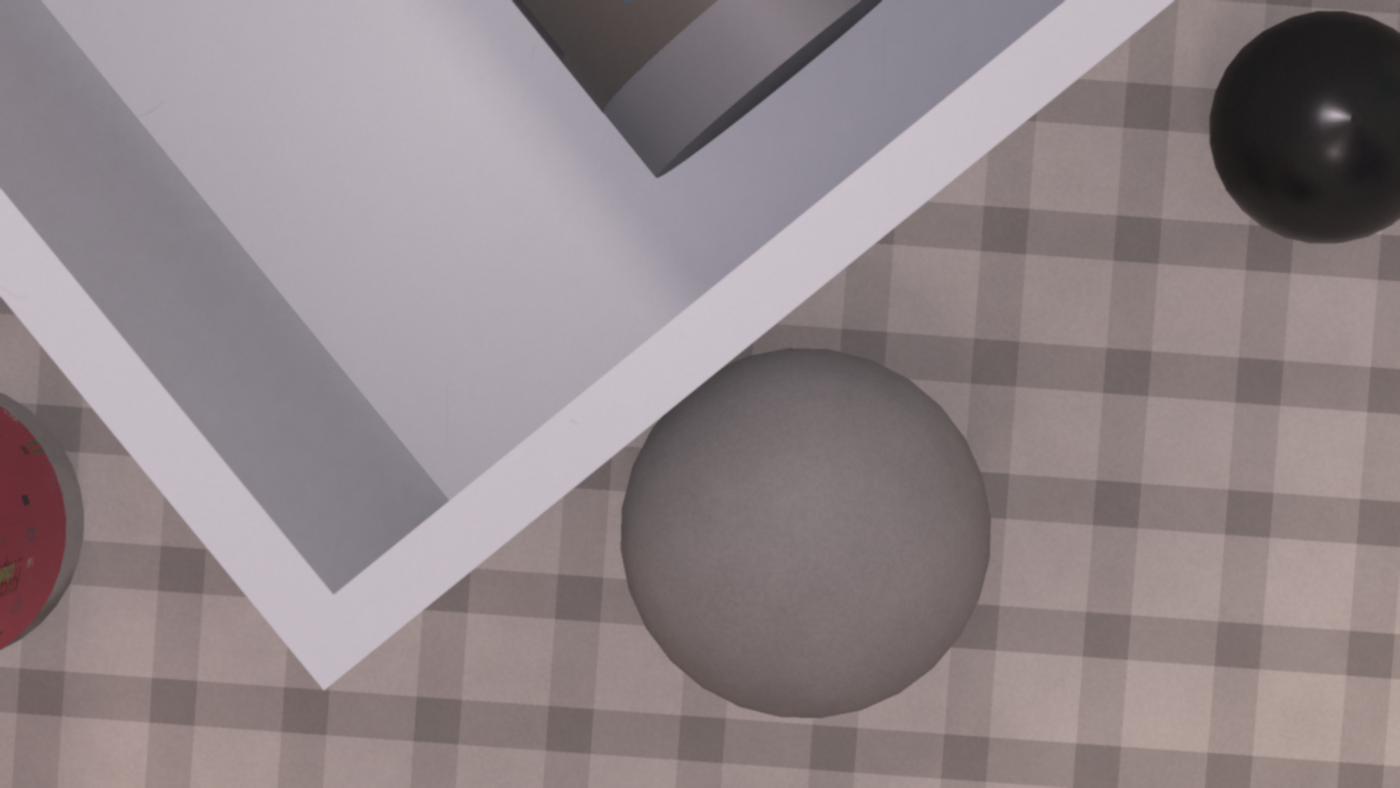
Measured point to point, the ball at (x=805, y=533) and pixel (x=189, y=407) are 131 millimetres apart.
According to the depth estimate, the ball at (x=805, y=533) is 437 millimetres from the camera.
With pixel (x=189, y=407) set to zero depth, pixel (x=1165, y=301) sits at 165 millimetres.
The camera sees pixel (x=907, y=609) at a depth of 444 millimetres.
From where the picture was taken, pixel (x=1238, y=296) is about 503 millimetres away.
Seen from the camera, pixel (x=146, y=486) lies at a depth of 503 millimetres.
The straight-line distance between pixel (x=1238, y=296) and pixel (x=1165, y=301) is 14 millimetres.
